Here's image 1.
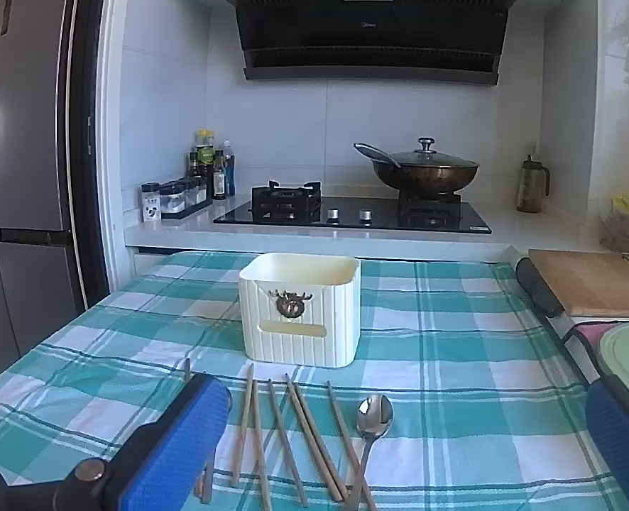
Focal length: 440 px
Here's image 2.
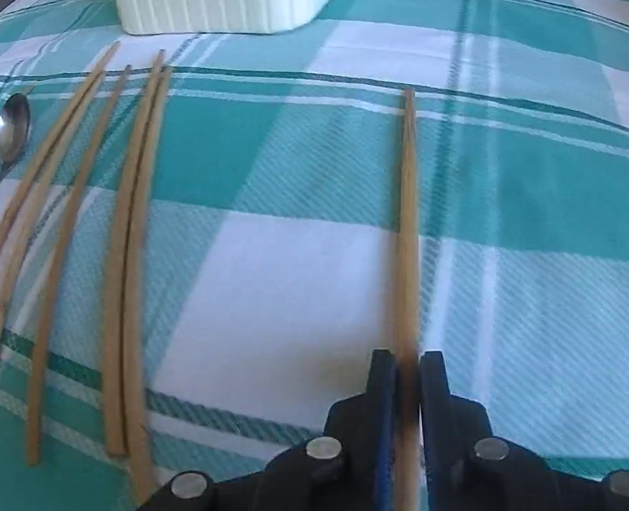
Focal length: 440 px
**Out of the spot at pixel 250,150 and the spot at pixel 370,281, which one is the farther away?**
Probably the spot at pixel 250,150.

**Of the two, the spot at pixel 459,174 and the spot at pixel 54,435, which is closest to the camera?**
the spot at pixel 54,435

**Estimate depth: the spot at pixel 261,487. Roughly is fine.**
I'd say 7cm.

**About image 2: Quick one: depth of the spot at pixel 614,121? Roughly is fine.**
The spot at pixel 614,121 sits about 19cm away.

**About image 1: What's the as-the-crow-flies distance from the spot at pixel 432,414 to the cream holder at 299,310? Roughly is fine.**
About 22cm, straight-line.

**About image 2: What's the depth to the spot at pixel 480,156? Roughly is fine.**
It's 18cm away.

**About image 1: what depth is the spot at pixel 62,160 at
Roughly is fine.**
107cm from the camera.

